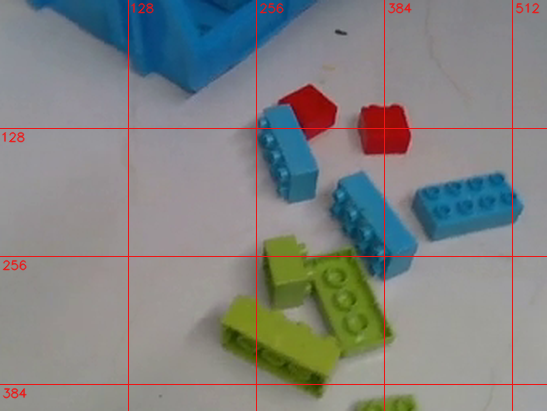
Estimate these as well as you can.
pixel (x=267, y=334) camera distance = 13.4 in.
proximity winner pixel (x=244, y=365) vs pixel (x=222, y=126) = Pixel (x=244, y=365).
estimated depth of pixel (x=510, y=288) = 15.8 in.
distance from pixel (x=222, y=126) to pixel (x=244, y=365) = 7.4 in.
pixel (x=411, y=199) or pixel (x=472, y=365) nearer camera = Pixel (x=472, y=365).
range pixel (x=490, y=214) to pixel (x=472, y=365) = 3.9 in.
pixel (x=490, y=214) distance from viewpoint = 16.2 in.
